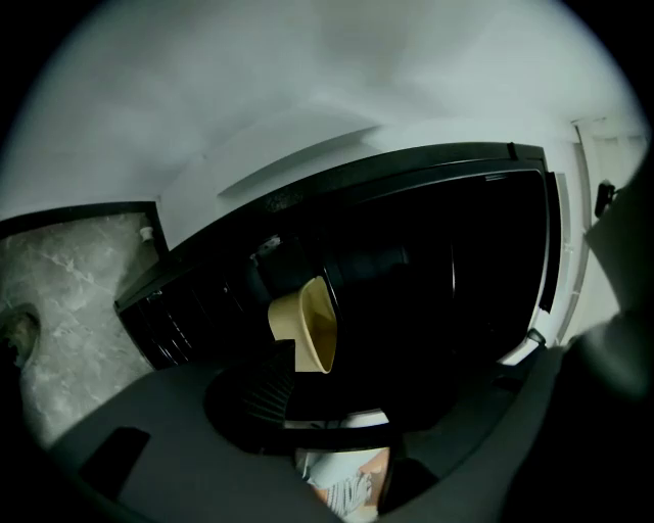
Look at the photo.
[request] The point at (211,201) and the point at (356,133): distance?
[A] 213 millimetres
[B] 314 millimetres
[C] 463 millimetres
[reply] C
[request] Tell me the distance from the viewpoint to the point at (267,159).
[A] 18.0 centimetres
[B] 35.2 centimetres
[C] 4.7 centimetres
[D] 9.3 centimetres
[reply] B
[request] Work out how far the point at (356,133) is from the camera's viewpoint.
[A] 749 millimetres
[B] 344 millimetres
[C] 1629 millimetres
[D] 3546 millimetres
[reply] B
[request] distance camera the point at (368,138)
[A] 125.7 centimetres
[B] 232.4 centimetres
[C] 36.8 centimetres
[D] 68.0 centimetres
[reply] C
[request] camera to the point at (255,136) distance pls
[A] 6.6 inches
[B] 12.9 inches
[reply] B
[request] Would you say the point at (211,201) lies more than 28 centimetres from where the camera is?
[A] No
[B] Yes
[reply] B
